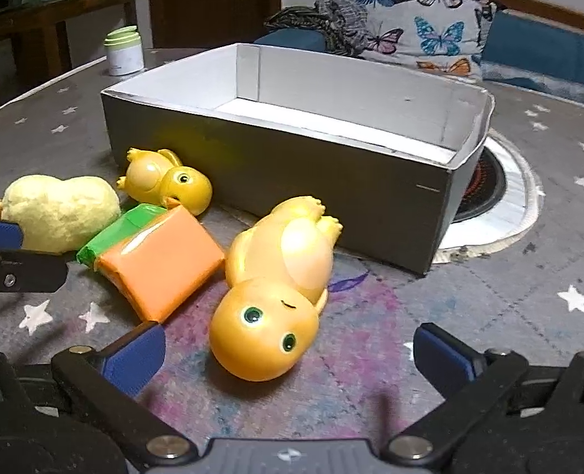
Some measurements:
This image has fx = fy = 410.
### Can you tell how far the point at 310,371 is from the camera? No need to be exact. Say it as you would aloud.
Seven inches

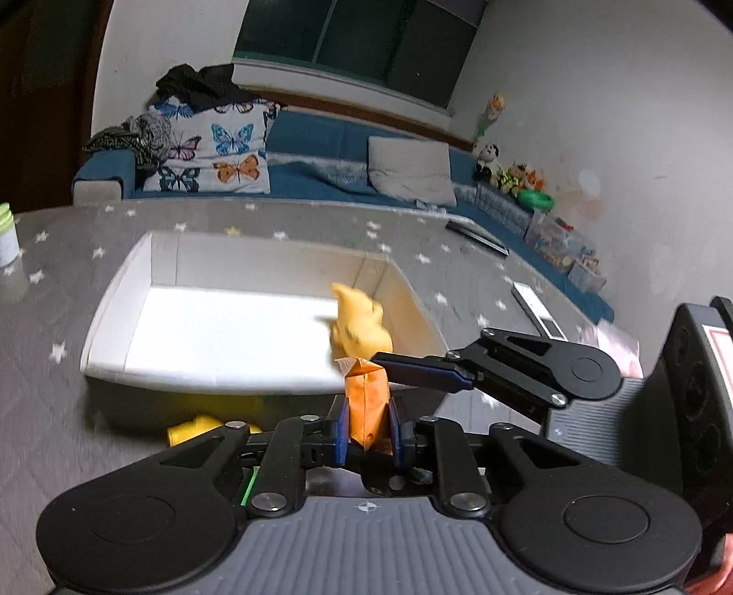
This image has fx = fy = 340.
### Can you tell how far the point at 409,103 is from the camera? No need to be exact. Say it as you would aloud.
Ninety-five inches

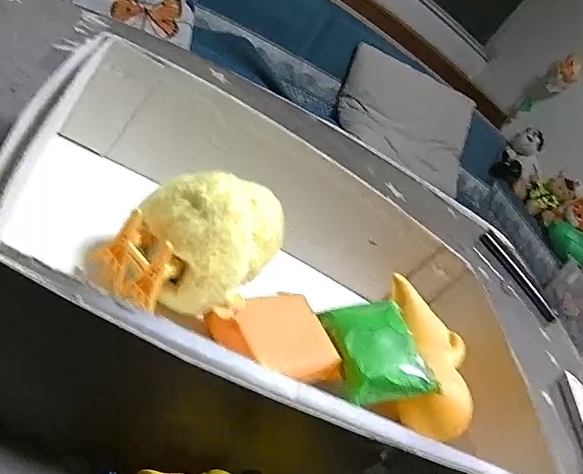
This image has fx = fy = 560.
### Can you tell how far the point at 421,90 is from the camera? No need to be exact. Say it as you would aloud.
Eighty-three inches

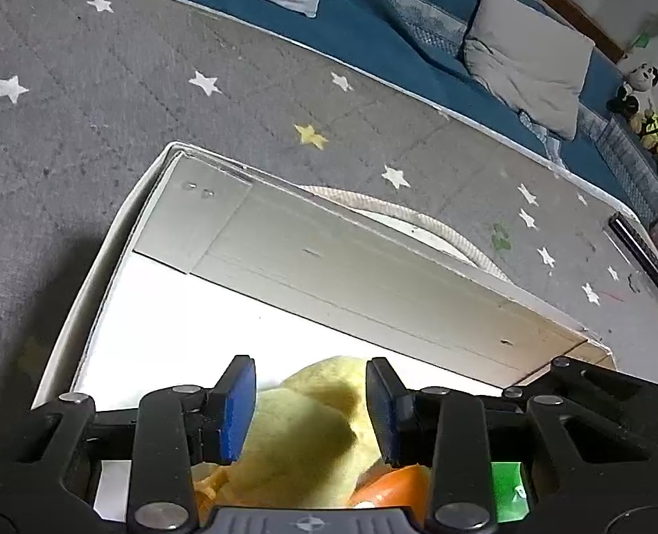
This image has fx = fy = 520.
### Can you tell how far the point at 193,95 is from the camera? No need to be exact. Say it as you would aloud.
Thirteen inches

